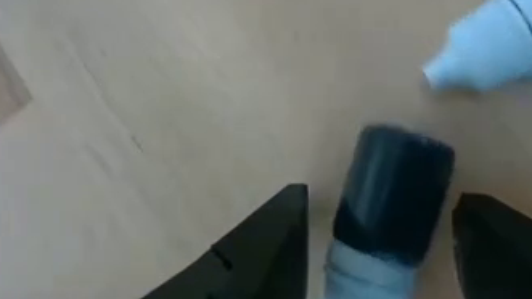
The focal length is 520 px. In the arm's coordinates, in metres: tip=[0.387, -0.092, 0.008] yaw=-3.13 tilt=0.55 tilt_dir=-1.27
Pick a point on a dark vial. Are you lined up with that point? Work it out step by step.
Dark vial: at (375, 233)
Spot straight below the gripper: (388, 211)
Offset right in the image: about -0.001 m
Offset up in the image: about -0.004 m
Image right, in the arm's axes = (cos(yaw), sin(yaw)) = (cos(-3.13), sin(-3.13)) = (-1.000, -0.012)
Image up, in the arm's axes = (-sin(yaw), cos(yaw)) = (0.012, -1.000)
Move = offset right * image right + offset up * image up = -0.001 * (-1.000, -0.012) + (-0.004) * (0.012, -1.000) = (0.001, 0.004) m
Goal = tip + move = (0.387, -0.092) + (0.001, 0.004) = (0.388, -0.088) m
Distance to move = sqrt(0.001^2 + 0.004^2) = 0.004 m
Lined up (within 0.02 m)? 0.004 < 0.02, so yes
